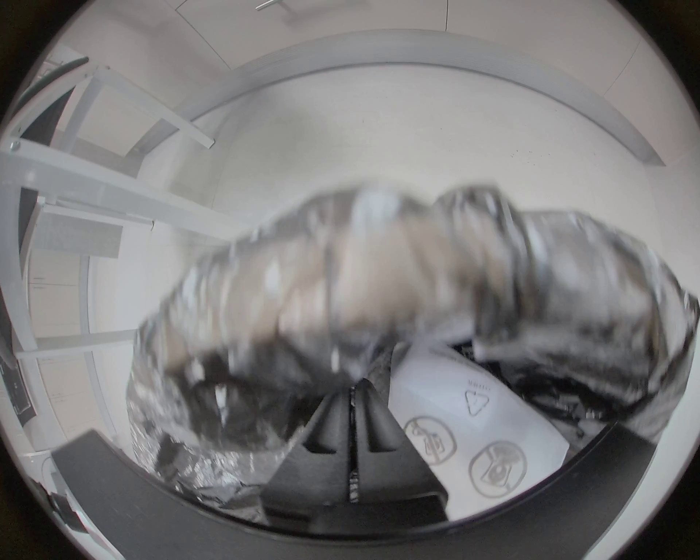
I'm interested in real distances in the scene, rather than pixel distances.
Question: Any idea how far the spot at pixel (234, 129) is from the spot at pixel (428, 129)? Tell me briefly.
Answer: Somewhere around 0.45 meters.

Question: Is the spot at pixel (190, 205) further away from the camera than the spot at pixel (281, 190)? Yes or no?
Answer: no

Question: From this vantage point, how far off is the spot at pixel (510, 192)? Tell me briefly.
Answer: It's roughly 0.22 meters from the lens.

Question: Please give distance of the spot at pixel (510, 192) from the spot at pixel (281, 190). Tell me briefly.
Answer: approx 0.39 meters

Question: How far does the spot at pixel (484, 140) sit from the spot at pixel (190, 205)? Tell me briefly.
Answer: It's about 0.45 meters.

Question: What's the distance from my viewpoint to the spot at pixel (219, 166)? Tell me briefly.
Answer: About 0.35 meters.

